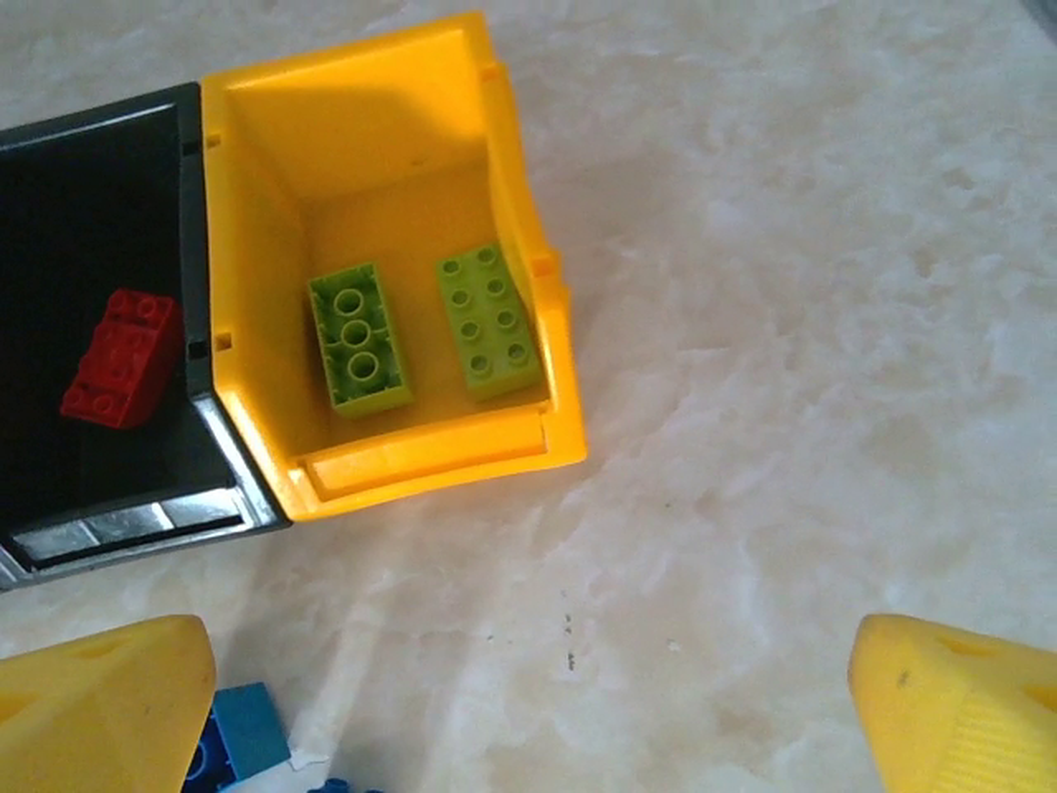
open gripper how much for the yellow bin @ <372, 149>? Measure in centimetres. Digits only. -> 12.0
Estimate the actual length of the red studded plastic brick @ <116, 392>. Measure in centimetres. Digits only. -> 6.3
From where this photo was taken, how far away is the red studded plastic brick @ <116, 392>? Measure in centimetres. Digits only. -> 29.0
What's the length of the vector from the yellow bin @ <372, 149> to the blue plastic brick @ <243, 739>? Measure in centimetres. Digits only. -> 25.4
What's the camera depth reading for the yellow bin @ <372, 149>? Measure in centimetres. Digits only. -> 30.7
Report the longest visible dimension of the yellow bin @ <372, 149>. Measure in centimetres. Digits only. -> 18.1
